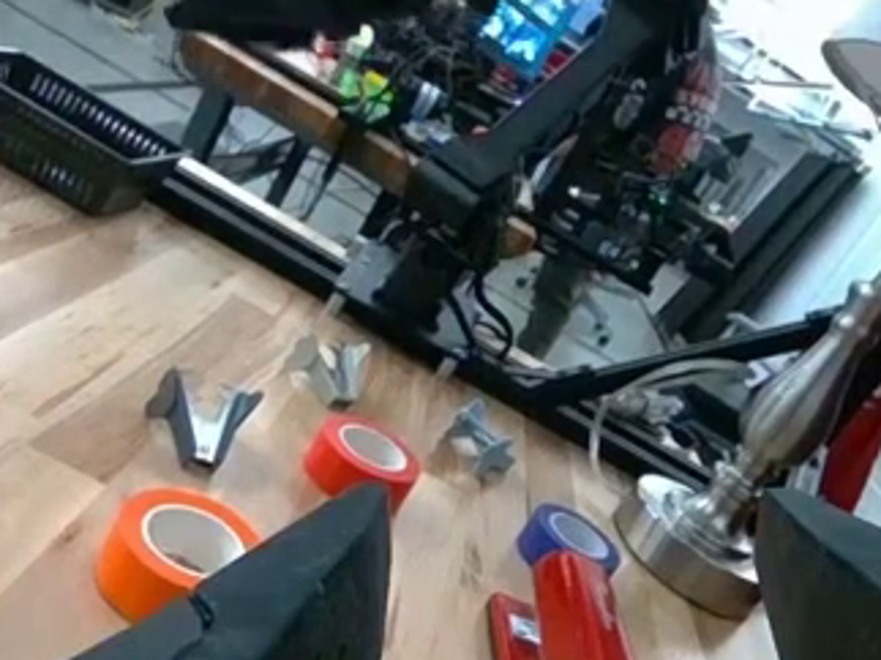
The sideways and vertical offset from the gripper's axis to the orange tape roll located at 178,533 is 14.3 cm to the left and 12.6 cm down.
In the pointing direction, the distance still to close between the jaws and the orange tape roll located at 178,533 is 22.5 cm.
